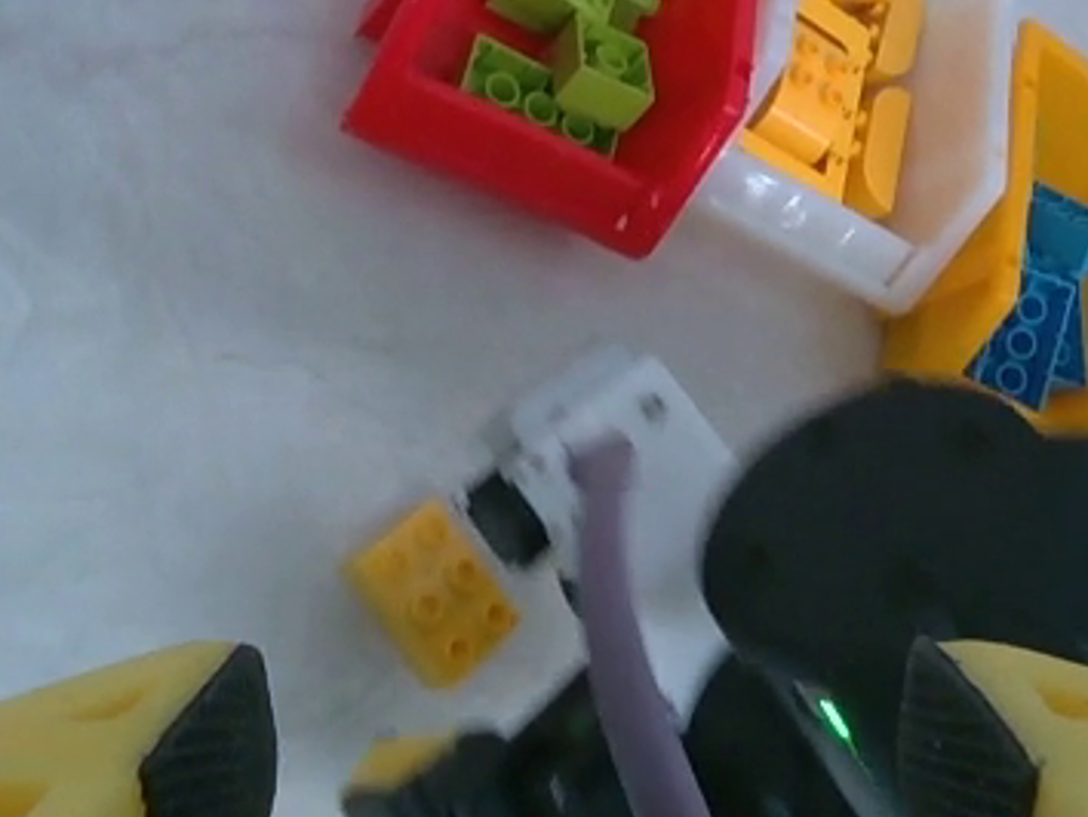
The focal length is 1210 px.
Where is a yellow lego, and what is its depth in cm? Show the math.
Pixel: (428, 585)
Edges: (391, 530), (482, 661)
Size in the image = sqrt((482 - 391)**2 + (661 - 530)**2) = 160 px
True size ~ 4.9 cm
Depth = focal length * true size / size in the image = 1210 * 4.9 / 160 = 37.1 cm
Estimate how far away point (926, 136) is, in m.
0.514
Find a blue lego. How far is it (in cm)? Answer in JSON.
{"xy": [1071, 238], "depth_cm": 53.3}
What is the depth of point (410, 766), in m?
0.275
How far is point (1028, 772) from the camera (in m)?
0.069
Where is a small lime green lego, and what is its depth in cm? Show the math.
Pixel: (600, 59)
Edges: (550, 52), (652, 93)
Size in the image = sqrt((652 - 550)**2 + (93 - 52)**2) = 110 px
True size ~ 4.0 cm
Depth = focal length * true size / size in the image = 1210 * 4.0 / 110 = 44.0 cm
